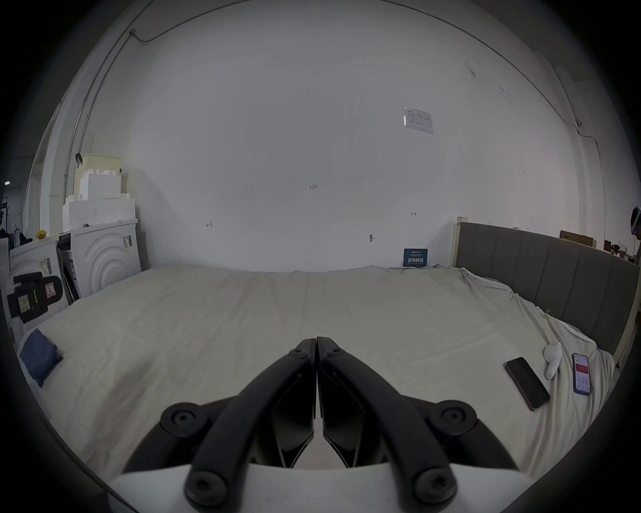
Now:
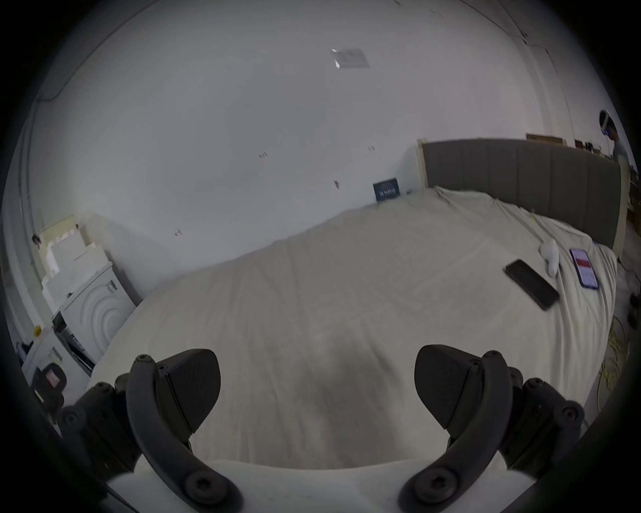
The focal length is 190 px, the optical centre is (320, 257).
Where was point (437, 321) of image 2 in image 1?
[426, 397]
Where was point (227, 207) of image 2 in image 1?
[263, 221]
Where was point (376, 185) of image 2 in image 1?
[406, 251]
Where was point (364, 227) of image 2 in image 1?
[384, 288]
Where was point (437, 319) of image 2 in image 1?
[426, 395]
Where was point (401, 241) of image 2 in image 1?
[415, 312]
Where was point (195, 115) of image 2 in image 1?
[265, 125]
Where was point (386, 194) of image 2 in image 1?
[414, 262]
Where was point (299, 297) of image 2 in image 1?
[301, 332]
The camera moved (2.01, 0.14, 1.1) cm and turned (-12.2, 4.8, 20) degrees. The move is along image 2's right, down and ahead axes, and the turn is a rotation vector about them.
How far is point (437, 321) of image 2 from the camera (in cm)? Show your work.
Match in image 1: (426, 397)
Lens distortion: too large to triangulate
Depth ≈ 30.1 cm
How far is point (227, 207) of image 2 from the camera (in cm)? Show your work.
Match in image 1: (263, 221)
Lens distortion: too large to triangulate
Depth ≈ 94.5 cm
